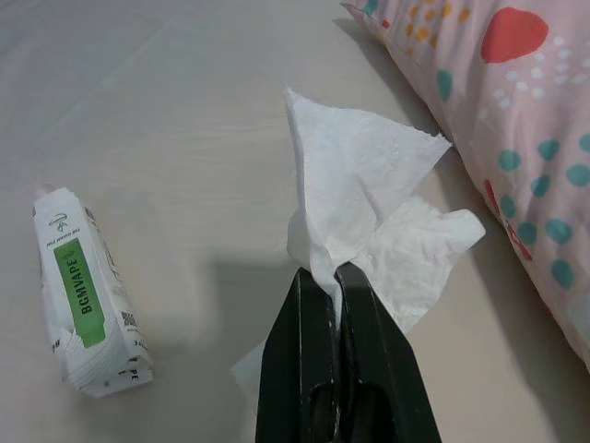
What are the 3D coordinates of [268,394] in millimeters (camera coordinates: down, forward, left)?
(31, 65, 5)

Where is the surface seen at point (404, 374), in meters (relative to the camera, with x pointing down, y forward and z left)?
(0.028, 0.068, -0.020)

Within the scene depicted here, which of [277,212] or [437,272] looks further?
[277,212]

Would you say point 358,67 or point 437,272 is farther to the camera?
point 358,67

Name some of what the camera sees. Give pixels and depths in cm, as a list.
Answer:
- crumpled white tissue (368, 217): 10.8 cm

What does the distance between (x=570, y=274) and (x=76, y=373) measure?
0.268m

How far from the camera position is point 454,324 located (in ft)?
0.778

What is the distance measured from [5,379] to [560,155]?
352 mm

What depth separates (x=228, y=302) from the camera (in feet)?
0.794

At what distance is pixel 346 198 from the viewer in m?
0.105

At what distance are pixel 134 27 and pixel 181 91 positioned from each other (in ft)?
0.727

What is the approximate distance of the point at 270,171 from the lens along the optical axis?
32.3cm

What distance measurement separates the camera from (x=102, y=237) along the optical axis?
0.903 ft

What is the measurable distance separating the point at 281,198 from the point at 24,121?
29.4 centimetres

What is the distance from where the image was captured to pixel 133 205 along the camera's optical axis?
11.74 inches

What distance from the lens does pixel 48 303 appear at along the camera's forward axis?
215mm

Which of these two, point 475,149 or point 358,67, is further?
point 358,67

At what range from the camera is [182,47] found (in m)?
0.502
